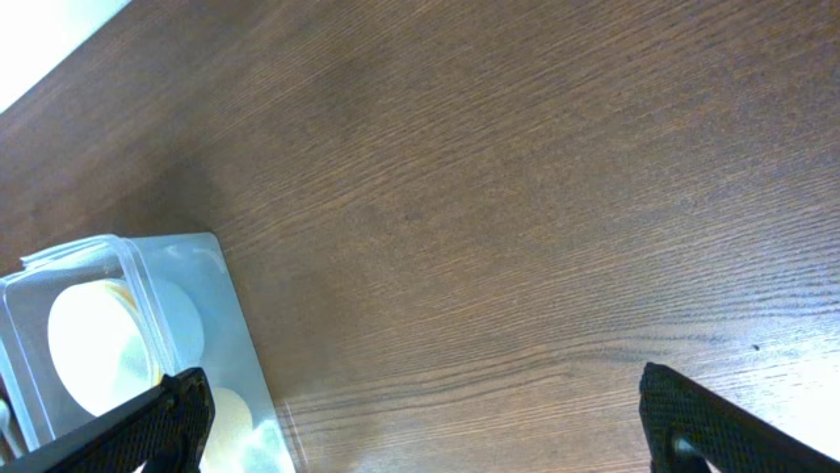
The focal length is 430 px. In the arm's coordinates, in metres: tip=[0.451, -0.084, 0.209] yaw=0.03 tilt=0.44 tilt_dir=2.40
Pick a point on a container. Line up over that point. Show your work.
Container: pixel (171, 270)
Spot straight below the gripper: (516, 248)
Offset right in the picture ~ -0.257 m
Offset up in the picture ~ -0.023 m
Picture right, in the arm's axes = (cos(yaw), sin(yaw)) = (cos(0.03), sin(0.03)) = (1.000, 0.030)
Picture up, in the arm's axes = (-sin(yaw), cos(yaw)) = (-0.030, 1.000)
Move = offset right * picture right + offset up * picture up = -0.257 * (1.000, 0.030) + (-0.023) * (-0.030, 1.000) = (-0.256, -0.031) m
Target = tip + move = (0.451, -0.084) + (-0.256, -0.031) = (0.195, -0.115) m
Length of the move = sqrt((-0.256)**2 + (-0.031)**2) = 0.258 m
Lined up to begin with (within 0.02 m)? 0.258 >= 0.02, so no
